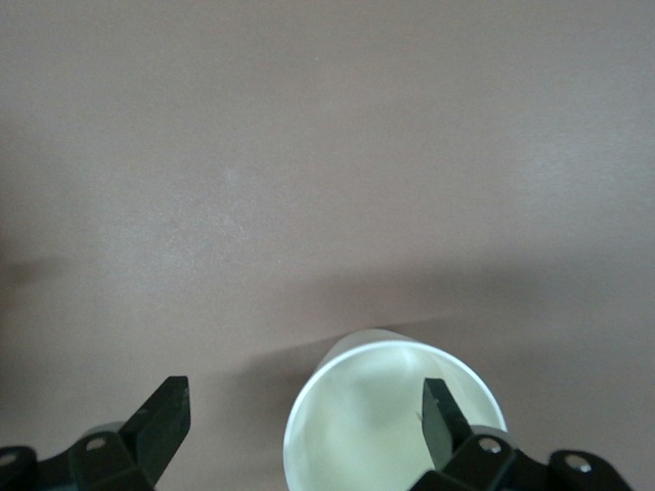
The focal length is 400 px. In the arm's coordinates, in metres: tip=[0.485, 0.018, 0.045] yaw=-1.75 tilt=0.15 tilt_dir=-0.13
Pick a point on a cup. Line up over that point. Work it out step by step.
Cup: at (353, 435)
Going straight down, the gripper lands at: (305, 399)
Error right in the picture ≈ 0.021 m
Error up in the picture ≈ -0.033 m
Picture right, in the arm's axes = (cos(yaw), sin(yaw)) = (cos(-1.75), sin(-1.75)) = (-0.178, -0.984)
Picture up, in the arm's axes = (-sin(yaw), cos(yaw)) = (0.984, -0.178)
Move = error right · picture right + error up · picture up = 0.021 · (-0.178, -0.984) + (-0.033) · (0.984, -0.178) = (-0.036, -0.015) m
New position = tip + move = (0.485, 0.018) + (-0.036, -0.015) = (0.449, 0.003) m
Length of the move = √((-0.036)² + (-0.015)²) = 0.039 m
Lined up already (within 0.02 m)? 0.039 ≥ 0.02, so no
